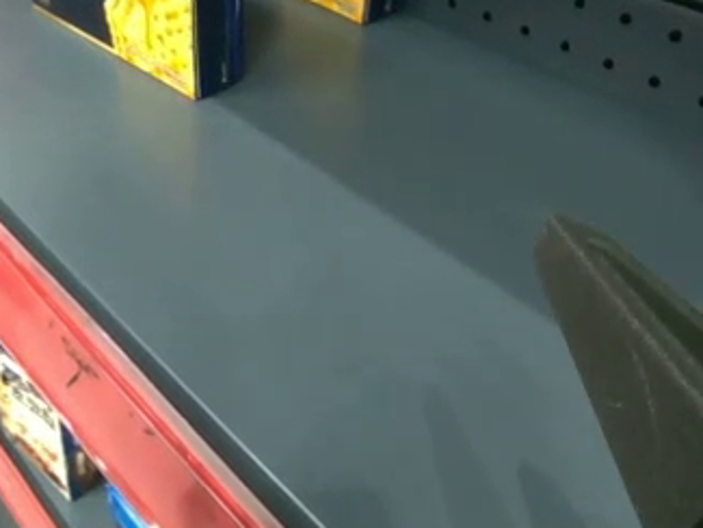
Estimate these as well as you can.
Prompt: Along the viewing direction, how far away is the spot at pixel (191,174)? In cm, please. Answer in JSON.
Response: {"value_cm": 33.3}

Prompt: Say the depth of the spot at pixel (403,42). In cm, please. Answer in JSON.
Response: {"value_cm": 45.7}

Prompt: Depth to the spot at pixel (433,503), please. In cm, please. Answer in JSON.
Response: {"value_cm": 23.6}

